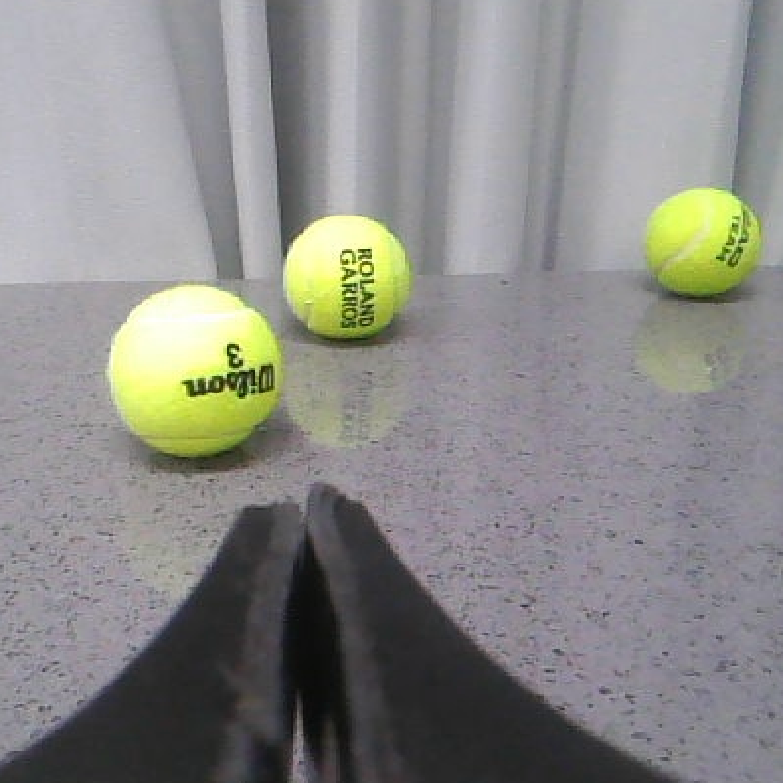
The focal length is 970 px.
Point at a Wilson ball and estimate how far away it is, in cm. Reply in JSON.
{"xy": [194, 356], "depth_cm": 36.2}
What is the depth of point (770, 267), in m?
0.672
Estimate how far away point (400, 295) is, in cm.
52.0
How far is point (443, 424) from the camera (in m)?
0.425
